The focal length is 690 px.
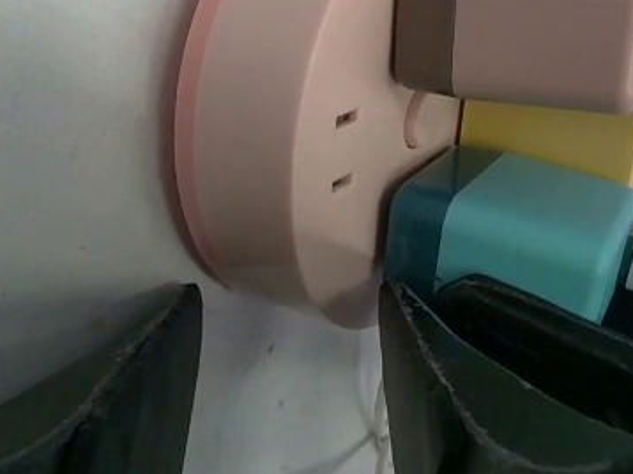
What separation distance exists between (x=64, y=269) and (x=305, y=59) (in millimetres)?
56

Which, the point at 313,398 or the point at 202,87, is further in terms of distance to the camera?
the point at 313,398

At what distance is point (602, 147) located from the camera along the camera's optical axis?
5.93 inches

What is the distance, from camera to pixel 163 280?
144 mm

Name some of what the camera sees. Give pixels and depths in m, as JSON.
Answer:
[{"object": "teal plug", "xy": [533, 232], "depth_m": 0.128}, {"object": "socket", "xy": [285, 108], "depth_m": 0.110}]

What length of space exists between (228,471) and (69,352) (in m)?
0.07

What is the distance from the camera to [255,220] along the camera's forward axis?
0.399 ft

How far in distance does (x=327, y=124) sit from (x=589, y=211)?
57mm

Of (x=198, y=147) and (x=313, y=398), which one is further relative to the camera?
(x=313, y=398)

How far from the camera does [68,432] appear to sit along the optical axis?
79mm

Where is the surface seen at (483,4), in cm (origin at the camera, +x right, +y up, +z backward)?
(2.8, 3.9, -11.4)

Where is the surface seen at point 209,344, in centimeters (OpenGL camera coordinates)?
(-2.5, -2.4, -16.1)

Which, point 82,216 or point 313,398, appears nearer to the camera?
point 82,216

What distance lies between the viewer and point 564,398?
125 mm

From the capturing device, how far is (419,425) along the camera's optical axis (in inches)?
4.01

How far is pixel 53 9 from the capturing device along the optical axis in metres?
0.11

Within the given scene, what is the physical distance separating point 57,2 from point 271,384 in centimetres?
11.3

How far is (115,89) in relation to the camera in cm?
12.1
